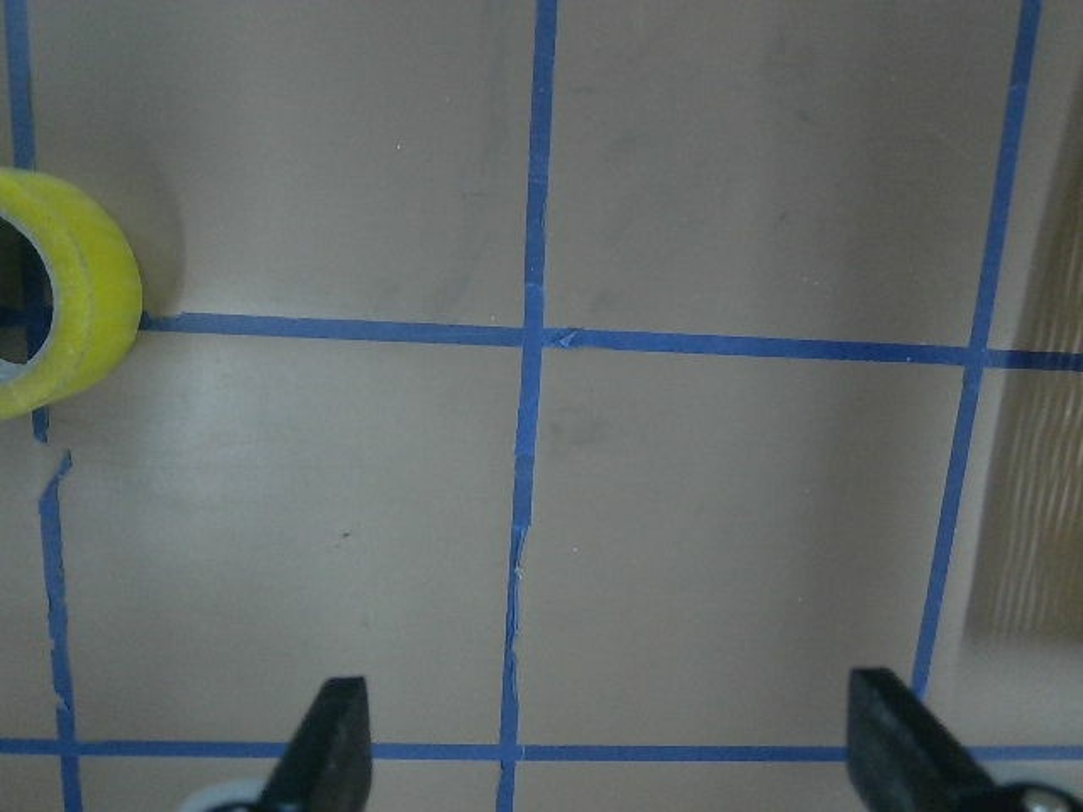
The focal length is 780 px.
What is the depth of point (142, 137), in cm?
37.0
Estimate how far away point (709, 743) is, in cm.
45.8
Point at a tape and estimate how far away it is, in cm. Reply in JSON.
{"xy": [85, 252], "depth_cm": 34.3}
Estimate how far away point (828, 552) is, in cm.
43.7
